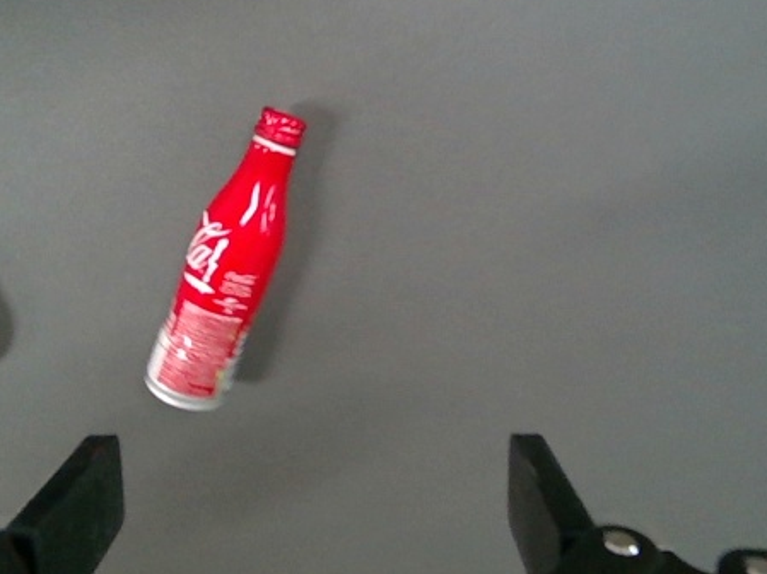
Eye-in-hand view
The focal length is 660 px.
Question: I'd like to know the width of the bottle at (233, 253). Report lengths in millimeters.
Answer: I'd say 50 millimeters.

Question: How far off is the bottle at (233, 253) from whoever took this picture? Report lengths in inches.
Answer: It's 14.6 inches away.

